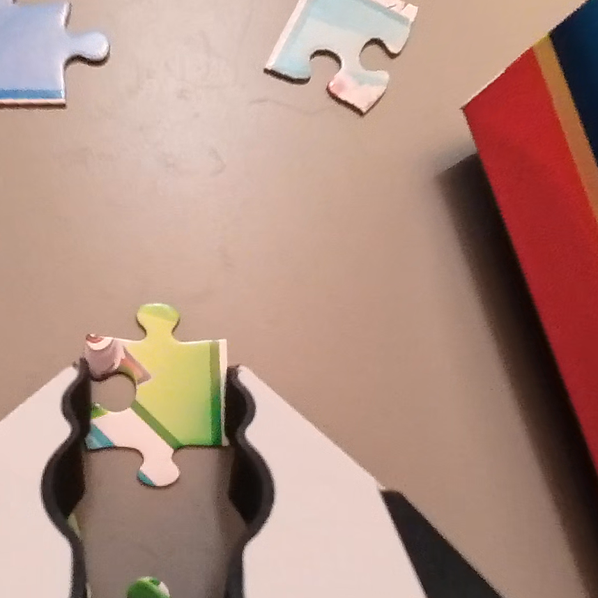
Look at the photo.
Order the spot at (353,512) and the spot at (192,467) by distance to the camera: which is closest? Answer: the spot at (353,512)
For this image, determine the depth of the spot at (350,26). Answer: 19.9 centimeters
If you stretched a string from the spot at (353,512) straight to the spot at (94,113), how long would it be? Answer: 14.0 centimeters
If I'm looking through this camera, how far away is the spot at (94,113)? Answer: 17.2 centimeters
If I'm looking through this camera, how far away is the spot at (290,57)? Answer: 19.1 centimeters
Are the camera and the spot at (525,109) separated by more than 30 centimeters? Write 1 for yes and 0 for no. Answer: 0
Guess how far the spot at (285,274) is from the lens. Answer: 16.9 centimeters
